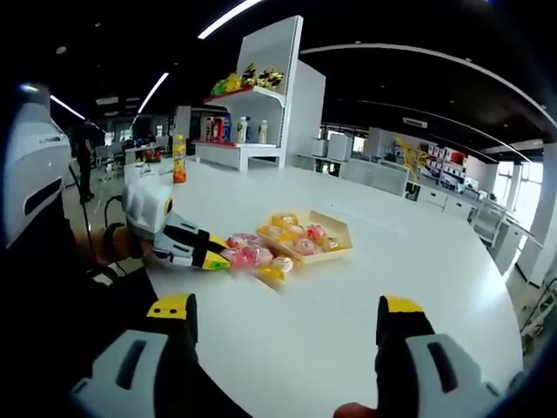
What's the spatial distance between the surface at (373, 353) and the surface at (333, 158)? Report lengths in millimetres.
2644 mm.

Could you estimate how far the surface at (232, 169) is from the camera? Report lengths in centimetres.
112.1 cm.

